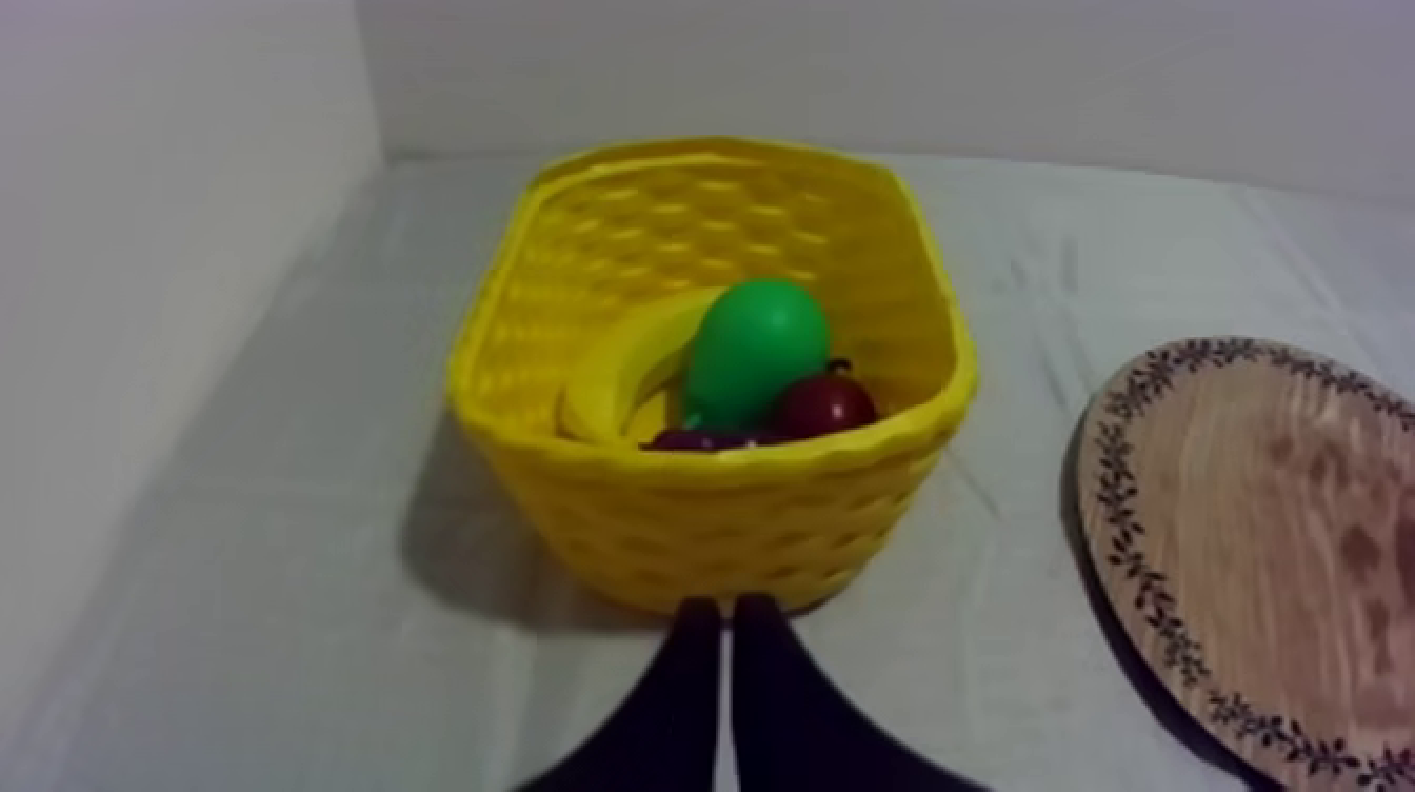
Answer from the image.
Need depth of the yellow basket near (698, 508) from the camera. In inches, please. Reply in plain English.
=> Maybe 9.6 in.
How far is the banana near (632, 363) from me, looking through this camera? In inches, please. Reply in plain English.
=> Somewhere near 15.6 in.
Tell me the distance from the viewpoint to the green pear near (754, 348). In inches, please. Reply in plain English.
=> Approximately 14.1 in.
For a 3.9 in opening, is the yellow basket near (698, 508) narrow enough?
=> no
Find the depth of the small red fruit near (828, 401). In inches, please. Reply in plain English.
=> The depth is 13.5 in.
